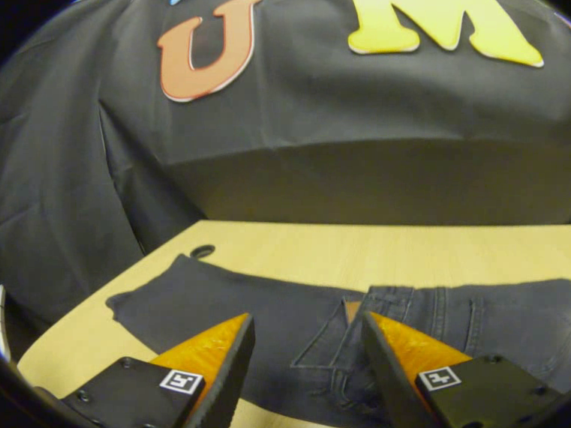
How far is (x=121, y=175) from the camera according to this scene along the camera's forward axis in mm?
691

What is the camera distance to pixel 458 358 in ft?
0.22

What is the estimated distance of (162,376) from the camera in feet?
0.19

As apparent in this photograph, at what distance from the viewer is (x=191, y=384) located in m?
0.06

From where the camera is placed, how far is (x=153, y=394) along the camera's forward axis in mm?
46

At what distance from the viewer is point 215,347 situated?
0.09m

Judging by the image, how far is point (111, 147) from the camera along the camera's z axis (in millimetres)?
650
